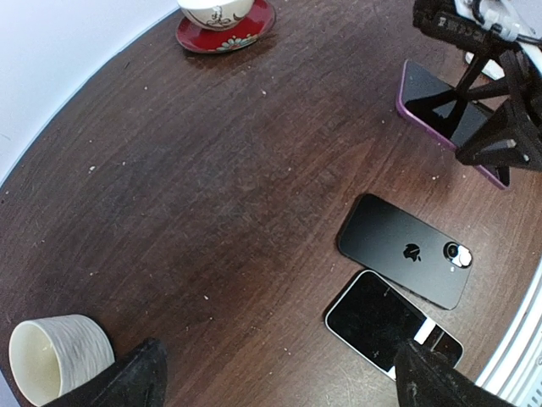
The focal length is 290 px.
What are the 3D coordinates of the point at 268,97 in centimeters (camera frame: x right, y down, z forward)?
(-1.2, -14.3, 33.7)

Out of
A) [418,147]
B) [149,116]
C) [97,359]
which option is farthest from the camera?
[149,116]

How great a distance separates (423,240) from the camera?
26.9 cm

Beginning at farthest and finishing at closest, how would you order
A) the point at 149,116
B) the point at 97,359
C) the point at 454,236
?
1. the point at 149,116
2. the point at 454,236
3. the point at 97,359

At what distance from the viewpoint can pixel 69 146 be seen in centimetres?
34.5

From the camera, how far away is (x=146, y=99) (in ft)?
1.158

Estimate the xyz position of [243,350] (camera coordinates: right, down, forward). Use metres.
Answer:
(-0.034, 0.135, 0.256)

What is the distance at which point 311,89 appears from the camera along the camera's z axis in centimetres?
33.6

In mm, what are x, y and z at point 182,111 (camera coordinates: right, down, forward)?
(-124, -130, 340)

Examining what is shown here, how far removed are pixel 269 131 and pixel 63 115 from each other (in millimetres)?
358

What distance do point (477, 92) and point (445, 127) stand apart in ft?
0.163

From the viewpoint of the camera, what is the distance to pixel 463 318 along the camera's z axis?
0.246 metres

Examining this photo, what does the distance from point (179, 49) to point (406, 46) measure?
351 mm

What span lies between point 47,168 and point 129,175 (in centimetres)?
17.3

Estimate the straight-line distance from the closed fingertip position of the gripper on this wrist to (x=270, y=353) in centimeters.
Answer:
18.1

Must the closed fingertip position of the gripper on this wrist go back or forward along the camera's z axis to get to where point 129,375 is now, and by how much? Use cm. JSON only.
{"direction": "back", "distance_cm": 2.5}

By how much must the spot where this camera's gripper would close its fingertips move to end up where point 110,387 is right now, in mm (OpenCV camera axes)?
(-47, -6, -35)

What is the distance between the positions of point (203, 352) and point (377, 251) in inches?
7.92

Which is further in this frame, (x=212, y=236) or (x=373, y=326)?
(x=212, y=236)

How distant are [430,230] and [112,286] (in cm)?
35.6

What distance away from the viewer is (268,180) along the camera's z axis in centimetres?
30.4

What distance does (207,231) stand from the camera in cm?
29.3

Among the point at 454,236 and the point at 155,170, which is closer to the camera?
the point at 454,236

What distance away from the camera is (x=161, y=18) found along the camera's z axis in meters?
0.415

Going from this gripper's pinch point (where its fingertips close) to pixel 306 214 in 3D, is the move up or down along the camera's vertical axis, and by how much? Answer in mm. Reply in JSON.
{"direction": "up", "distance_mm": 50}

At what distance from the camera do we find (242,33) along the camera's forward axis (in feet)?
1.210

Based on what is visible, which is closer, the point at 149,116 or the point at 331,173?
the point at 331,173
